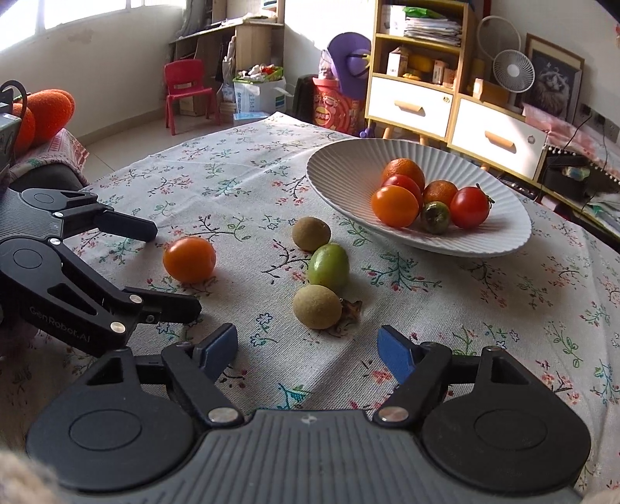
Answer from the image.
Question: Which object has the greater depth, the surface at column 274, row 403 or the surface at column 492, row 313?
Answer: the surface at column 492, row 313

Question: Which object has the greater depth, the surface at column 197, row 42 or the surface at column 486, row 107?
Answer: the surface at column 197, row 42

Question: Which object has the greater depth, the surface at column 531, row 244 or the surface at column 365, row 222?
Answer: the surface at column 531, row 244

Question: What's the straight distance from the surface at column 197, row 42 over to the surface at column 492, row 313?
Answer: 2342mm

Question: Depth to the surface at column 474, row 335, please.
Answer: 150mm

